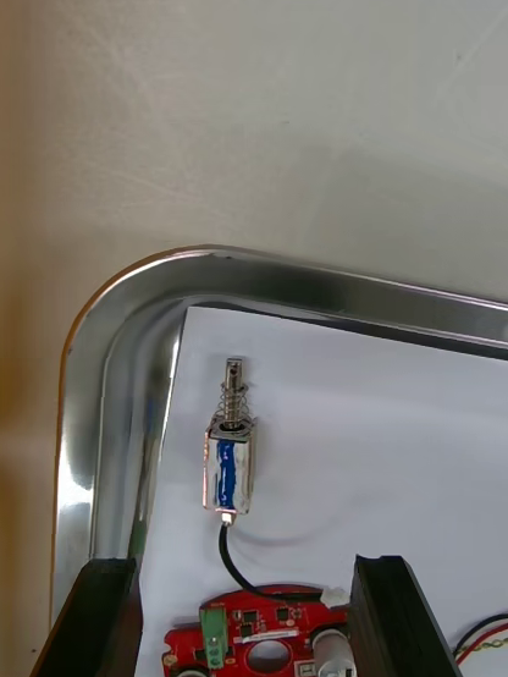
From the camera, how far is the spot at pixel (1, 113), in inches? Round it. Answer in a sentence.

Along the camera's viewing axis, the spot at pixel (1, 113) is 5in out.

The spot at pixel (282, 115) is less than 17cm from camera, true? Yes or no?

Yes.

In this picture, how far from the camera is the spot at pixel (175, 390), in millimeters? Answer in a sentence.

In this image, the depth of the spot at pixel (175, 390) is roughly 159mm.

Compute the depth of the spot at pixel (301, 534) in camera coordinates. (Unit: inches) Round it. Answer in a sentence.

Looking through the camera, the spot at pixel (301, 534) is about 7in away.

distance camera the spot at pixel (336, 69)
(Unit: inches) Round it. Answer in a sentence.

The spot at pixel (336, 69) has a depth from the camera of 5in.

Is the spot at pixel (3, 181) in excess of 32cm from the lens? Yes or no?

No.

